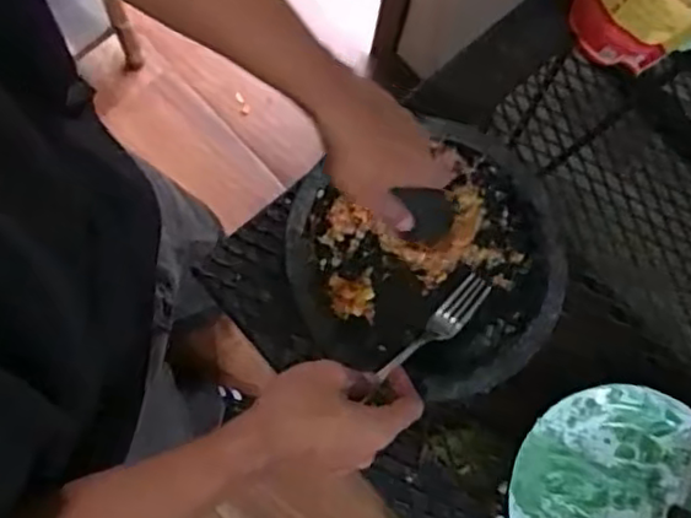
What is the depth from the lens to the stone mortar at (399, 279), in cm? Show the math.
Edges: (430, 118), (428, 403)
Physical span parallel to the image plane ≈ 24.5 cm
Apparent span = √((430 − 428)² + (403 − 118)²) = 285 px
Focal length ≈ 770 px
Depth = focal length × physical span / apparent span = 770 × 24.5 / 285 = 66.2 cm
